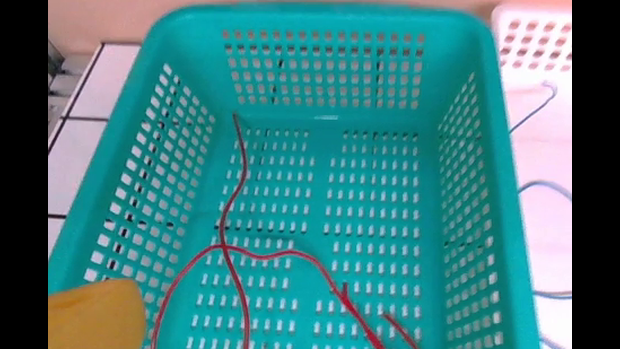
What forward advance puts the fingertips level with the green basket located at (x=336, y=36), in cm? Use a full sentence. The approach-axis offset between the TCP and the green basket located at (x=336, y=36) is 28.8 centimetres.
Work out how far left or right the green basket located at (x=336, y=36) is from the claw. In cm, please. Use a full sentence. The off-center distance of the green basket located at (x=336, y=36) from the gripper centerline is 1.9 centimetres left.
